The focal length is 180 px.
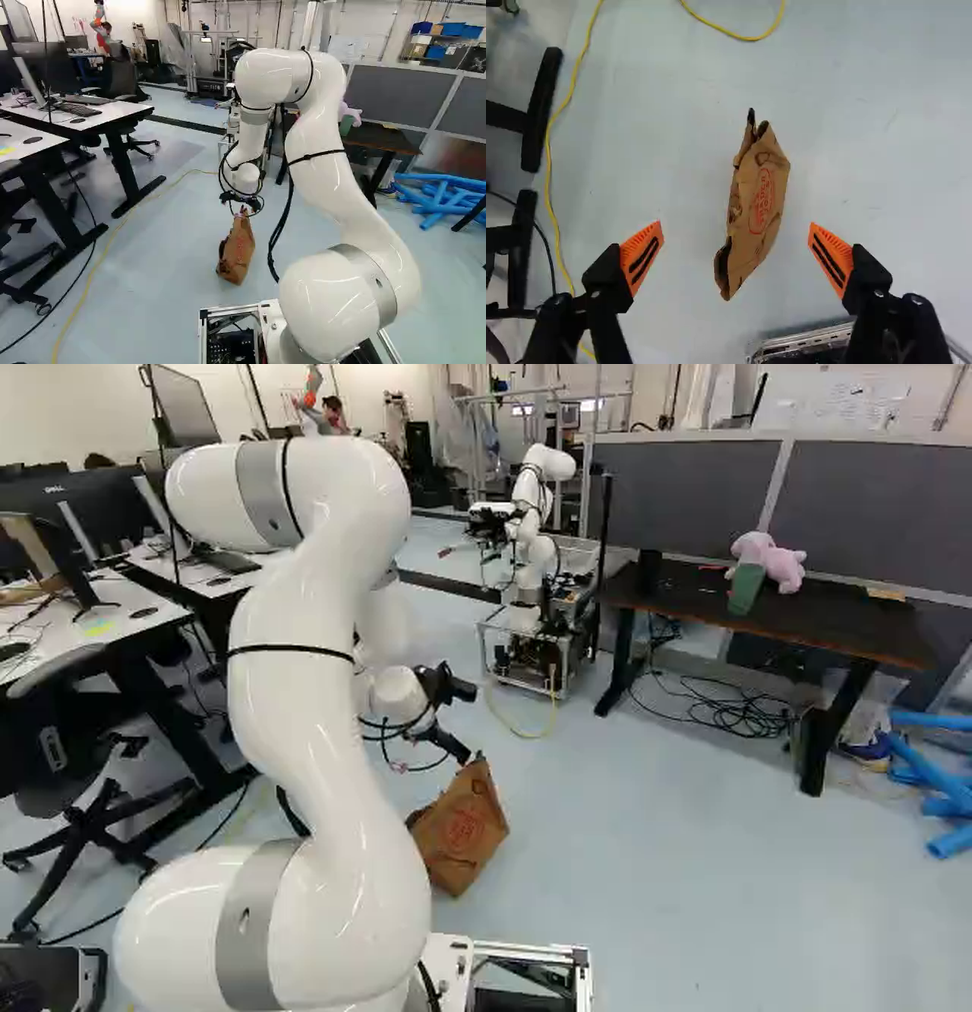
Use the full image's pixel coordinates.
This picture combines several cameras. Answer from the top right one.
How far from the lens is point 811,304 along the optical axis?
638 millimetres

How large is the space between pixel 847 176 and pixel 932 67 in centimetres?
46.2

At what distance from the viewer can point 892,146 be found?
60.2cm

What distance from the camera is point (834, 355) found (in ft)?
1.745

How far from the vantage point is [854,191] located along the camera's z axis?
0.622 metres

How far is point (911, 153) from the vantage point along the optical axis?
0.593 m

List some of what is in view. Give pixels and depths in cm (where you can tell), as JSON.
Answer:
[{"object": "crumpled bag", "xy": [760, 204], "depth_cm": 48.8}, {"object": "yellow cable", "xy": [548, 168]}]

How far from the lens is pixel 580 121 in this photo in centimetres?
78.3

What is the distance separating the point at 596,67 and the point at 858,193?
3.838ft

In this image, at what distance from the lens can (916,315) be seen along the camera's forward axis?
9.2 centimetres

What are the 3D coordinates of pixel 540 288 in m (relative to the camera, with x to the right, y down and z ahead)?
(-0.901, 0.460, 0.808)

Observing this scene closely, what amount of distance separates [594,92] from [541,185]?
49.2 centimetres

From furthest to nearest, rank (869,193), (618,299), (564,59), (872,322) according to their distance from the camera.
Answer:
(564,59) > (869,193) > (618,299) > (872,322)

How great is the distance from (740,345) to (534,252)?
1.004 m

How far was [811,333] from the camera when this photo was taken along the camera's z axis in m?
0.587

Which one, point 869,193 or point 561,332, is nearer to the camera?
point 561,332

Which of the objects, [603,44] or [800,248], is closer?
[800,248]

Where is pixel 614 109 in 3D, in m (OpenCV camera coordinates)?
(-0.510, -0.335, 0.758)
